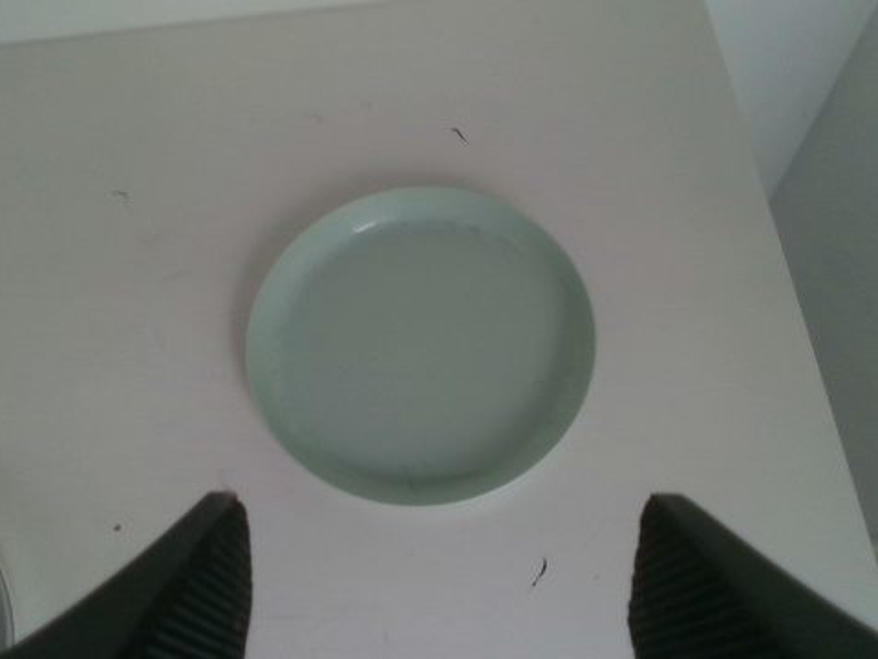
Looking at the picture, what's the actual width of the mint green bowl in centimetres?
Around 18.8 centimetres across.

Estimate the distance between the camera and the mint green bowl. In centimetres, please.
Maybe 46.2 centimetres.

